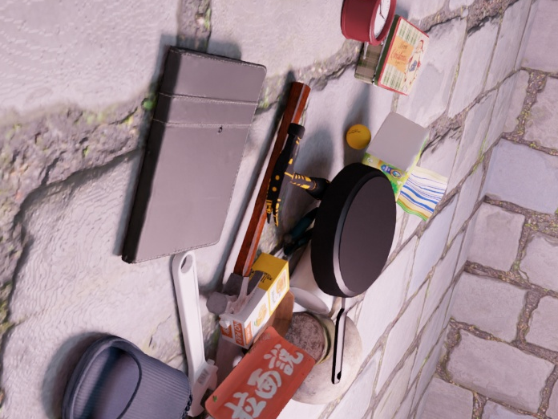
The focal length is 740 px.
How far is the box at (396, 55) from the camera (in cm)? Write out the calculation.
Edges: (405, 18), (380, 87)
True size across the line of sight: about 12.1 cm
Apparent size = sqrt((405 - 380)^2 + (87 - 18)^2) = 73 px
Depth = focal length * true size / apparent size = 740 * 12.1 / 73 = 122.7 cm
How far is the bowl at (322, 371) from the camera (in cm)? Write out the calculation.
Edges: (318, 315), (318, 405)
True size across the line of sight: about 15.8 cm
Apparent size = 405 - 315 = 90 px
Depth = focal length * true size / apparent size = 740 * 15.8 / 90 = 129.9 cm
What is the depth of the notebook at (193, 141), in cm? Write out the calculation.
Edges: (213, 54), (167, 255)
True size across the line of sight: about 21.0 cm
Apparent size = sqrt((213 - 167)^2 + (255 - 54)^2) = 206 px
Depth = focal length * true size / apparent size = 740 * 21.0 / 206 = 75.4 cm
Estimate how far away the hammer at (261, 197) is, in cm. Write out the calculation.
Edges: (303, 83), (233, 281)
True size across the line of sight: about 26.4 cm
Apparent size = sqrt((303 - 233)^2 + (281 - 83)^2) = 210 px
Depth = focal length * true size / apparent size = 740 * 26.4 / 210 = 93.0 cm
